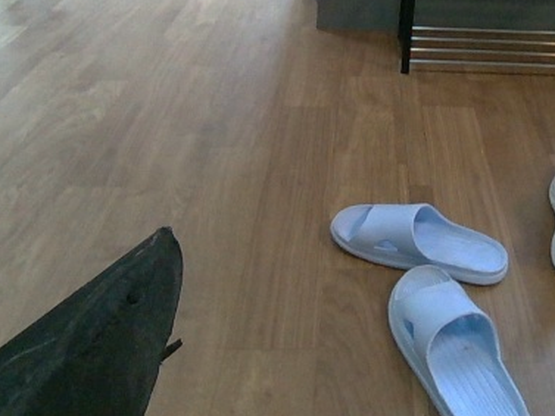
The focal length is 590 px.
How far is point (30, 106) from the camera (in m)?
1.12
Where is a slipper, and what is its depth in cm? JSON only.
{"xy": [448, 341], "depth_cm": 65.6}
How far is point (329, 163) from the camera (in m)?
0.96
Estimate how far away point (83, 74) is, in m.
1.23
